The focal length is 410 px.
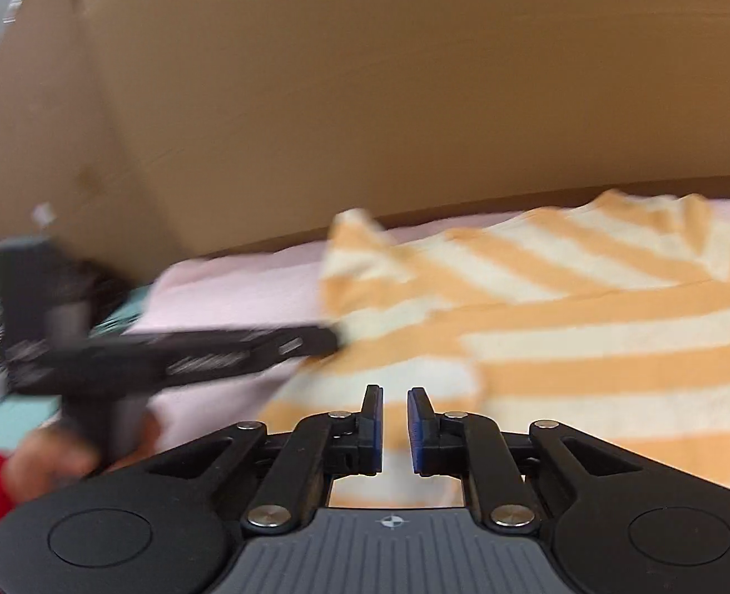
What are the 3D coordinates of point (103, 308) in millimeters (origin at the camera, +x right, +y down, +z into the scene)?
(-459, 21, 624)

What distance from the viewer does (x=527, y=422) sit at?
0.565 ft

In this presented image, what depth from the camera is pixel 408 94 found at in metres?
0.305

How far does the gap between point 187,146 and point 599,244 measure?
1.380 feet

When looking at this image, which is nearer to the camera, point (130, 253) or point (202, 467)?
point (202, 467)

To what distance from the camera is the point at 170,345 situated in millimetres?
160

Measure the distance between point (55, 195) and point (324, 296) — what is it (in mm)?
658

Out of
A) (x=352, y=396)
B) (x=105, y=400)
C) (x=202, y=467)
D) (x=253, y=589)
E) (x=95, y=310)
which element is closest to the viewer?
(x=253, y=589)

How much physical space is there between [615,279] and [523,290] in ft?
0.200

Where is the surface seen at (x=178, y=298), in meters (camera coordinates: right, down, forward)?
(-0.236, 0.002, 0.487)

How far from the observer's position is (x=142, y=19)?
1.070ft

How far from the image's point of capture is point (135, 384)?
0.149m

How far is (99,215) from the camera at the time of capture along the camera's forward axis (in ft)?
1.939

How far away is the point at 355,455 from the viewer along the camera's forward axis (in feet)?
0.318

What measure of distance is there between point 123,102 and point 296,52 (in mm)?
260

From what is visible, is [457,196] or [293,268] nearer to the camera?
[457,196]

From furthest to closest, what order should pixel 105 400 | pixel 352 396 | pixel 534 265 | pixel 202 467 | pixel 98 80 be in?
pixel 98 80
pixel 534 265
pixel 352 396
pixel 105 400
pixel 202 467

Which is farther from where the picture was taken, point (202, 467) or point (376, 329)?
point (376, 329)

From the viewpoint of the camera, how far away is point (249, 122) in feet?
1.221

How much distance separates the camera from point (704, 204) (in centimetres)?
24.6

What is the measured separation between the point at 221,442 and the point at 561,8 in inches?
12.49

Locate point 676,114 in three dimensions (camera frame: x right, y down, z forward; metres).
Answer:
(0.238, -0.142, 0.231)

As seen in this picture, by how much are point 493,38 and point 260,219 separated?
31.1 cm
